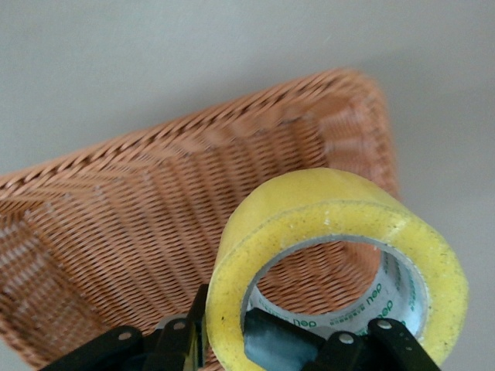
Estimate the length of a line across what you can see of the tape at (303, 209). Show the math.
Actual span ≈ 9.7 cm
Edges: (213, 271), (458, 263)
Span in pixels = √((458 - 213)² + (271 - 263)²) = 245 px
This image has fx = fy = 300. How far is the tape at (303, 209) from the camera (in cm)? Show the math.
Distance = focal length × actual span / span in pixels = 300 × 9.7 / 245 = 11.9 cm
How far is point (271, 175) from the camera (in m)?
0.27
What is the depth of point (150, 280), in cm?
30.5
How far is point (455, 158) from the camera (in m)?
0.29
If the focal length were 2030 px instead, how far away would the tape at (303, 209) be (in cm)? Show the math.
Distance = focal length × actual span / span in pixels = 2030 × 9.7 / 245 = 80.4 cm
